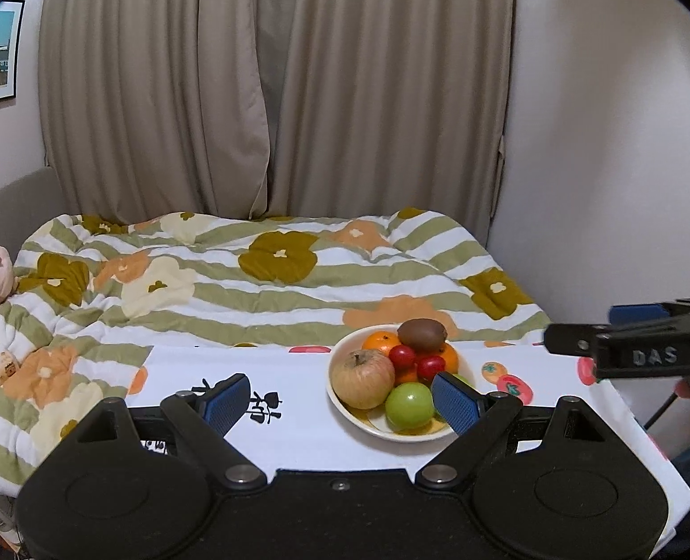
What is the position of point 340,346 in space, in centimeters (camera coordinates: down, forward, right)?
(8.7, 43.2, -0.6)

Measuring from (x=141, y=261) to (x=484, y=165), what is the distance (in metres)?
1.413

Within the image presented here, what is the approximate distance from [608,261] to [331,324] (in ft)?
2.771

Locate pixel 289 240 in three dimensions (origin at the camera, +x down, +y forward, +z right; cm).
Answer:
(-13.0, 106.8, -18.0)

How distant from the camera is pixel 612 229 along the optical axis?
2.454 ft

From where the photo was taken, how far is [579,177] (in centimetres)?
86.7

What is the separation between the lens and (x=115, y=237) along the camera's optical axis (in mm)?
1117

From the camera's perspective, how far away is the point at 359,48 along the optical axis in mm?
1081

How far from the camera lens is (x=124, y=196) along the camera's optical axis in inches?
49.77

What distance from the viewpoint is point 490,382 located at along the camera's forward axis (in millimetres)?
428

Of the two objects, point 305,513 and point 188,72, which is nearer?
point 305,513

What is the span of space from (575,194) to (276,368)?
1.068 meters

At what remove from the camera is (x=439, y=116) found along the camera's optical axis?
126.9 centimetres

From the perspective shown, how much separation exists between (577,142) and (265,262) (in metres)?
1.117

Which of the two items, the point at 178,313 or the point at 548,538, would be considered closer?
the point at 548,538

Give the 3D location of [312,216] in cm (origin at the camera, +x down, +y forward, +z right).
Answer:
(-27.7, 142.1, -13.9)

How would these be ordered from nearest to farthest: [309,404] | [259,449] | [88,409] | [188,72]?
[259,449], [309,404], [88,409], [188,72]

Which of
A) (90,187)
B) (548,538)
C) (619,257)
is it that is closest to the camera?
(548,538)

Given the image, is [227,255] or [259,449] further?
[227,255]

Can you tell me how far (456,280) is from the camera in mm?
1019

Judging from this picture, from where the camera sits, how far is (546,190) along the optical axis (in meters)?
1.052

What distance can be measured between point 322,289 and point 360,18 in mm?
1070

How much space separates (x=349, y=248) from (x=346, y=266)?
96 millimetres
